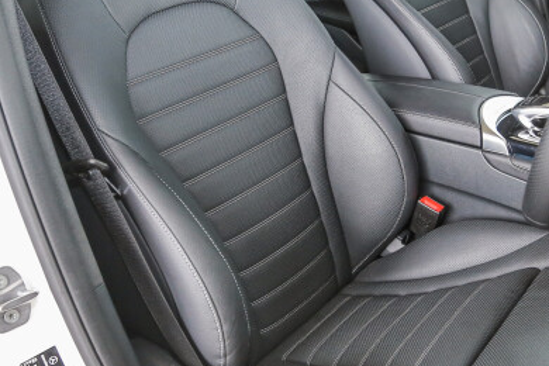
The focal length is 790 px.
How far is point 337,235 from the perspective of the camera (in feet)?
4.57

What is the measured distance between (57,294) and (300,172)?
50 cm

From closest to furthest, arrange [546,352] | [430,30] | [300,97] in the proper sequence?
[546,352] < [300,97] < [430,30]

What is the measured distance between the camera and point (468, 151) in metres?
1.53

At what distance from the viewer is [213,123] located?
1250 mm

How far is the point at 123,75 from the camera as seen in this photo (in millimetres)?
1164

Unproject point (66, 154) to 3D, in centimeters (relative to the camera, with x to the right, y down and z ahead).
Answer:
(-28, -4, 114)

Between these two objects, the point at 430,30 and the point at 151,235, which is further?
the point at 430,30

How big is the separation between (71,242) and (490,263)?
0.70 m

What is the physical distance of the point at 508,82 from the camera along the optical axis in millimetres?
2385

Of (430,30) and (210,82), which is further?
(430,30)

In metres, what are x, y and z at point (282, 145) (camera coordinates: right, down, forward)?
(0.02, -0.06, 1.33)

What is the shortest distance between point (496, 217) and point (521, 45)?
103 cm

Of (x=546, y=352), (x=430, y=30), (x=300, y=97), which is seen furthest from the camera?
(x=430, y=30)

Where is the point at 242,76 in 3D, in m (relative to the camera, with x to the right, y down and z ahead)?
(-0.05, -0.17, 1.30)

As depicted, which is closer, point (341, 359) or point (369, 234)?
point (341, 359)

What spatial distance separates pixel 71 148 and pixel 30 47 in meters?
0.14

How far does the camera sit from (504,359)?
109 cm

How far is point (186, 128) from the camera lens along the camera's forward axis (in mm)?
1220

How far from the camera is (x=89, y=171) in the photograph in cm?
110

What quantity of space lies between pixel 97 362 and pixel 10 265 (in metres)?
0.16

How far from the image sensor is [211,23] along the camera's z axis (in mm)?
1295

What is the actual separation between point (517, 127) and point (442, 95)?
0.98ft
